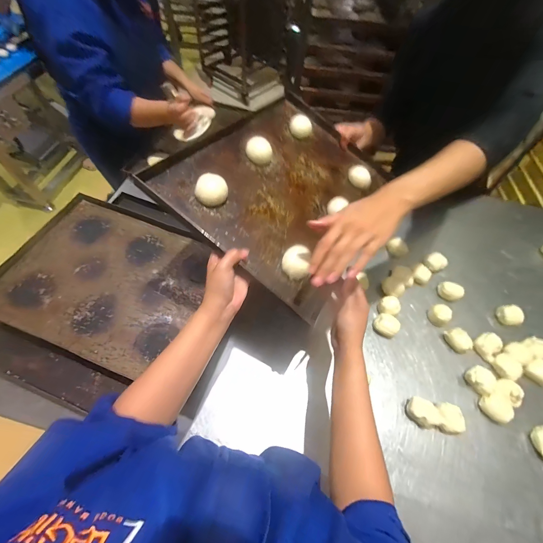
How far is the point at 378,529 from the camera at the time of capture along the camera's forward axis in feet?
1.03

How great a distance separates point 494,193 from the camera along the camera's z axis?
2.17 meters

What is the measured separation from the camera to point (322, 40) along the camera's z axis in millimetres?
1112

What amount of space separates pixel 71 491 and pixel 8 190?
8.417 feet

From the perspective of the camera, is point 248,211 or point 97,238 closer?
point 248,211

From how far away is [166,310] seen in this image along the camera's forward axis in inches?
25.38

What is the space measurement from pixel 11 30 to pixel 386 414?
285.5cm

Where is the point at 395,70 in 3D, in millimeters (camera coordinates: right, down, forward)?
(393, -636, 851)

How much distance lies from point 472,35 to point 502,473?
103.1 centimetres

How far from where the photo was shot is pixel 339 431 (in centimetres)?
40.6

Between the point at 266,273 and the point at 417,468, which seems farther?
the point at 417,468

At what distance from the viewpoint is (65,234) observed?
748 millimetres

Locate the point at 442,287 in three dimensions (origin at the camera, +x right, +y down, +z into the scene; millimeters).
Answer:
(496, 48, 779)

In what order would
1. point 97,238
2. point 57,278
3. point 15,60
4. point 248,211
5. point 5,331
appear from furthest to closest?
point 15,60
point 97,238
point 57,278
point 5,331
point 248,211

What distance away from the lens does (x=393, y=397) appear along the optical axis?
61.9 centimetres

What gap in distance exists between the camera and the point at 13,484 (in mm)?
236

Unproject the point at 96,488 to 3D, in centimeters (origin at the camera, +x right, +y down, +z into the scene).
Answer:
(-15.3, 19.0, 23.5)

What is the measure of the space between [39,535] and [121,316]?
0.48m

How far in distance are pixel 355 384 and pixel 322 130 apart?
668mm

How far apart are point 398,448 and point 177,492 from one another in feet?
1.72

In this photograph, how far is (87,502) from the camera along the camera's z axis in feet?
0.72

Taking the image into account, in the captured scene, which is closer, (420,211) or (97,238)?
(97,238)

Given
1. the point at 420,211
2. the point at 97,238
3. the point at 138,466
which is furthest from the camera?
the point at 420,211
